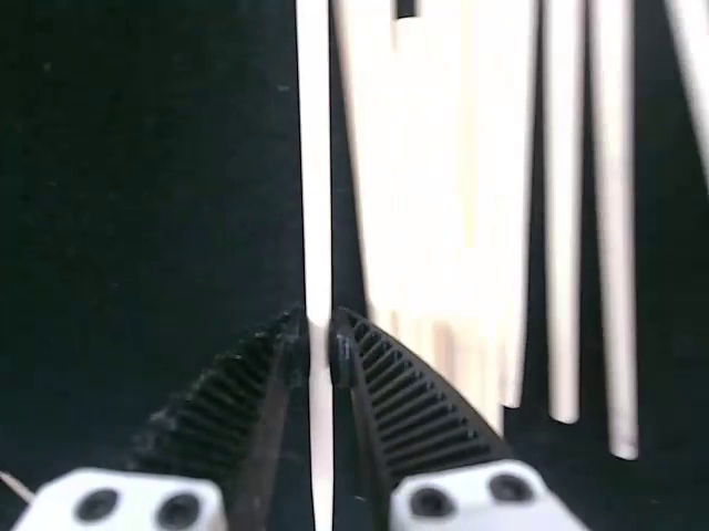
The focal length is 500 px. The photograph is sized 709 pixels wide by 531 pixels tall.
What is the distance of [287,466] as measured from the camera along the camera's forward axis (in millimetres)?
150

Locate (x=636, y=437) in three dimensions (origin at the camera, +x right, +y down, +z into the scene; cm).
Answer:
(8.4, 5.2, 14.6)

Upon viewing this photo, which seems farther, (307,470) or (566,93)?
(307,470)

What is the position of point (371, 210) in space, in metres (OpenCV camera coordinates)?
(0.006, -0.012, 0.123)

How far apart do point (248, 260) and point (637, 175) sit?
0.313 feet

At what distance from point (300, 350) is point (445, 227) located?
46 millimetres

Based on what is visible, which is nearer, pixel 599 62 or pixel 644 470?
pixel 599 62

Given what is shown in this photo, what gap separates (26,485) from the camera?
0.511ft

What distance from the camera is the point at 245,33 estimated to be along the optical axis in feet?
0.355

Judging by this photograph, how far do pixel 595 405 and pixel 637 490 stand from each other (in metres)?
0.037

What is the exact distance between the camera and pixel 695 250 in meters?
0.124

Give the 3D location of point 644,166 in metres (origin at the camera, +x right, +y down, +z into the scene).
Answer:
(0.069, -0.021, 0.117)

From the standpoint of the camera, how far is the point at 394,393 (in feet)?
0.333

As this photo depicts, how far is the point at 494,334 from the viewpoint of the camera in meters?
0.134

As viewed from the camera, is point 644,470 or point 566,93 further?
point 644,470

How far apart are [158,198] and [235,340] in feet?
0.138

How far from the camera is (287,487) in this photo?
0.155 m

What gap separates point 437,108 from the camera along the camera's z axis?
117mm

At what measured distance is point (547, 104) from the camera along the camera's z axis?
0.114 metres

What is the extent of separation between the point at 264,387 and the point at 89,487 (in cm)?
3.4

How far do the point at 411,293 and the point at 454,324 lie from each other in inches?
0.57
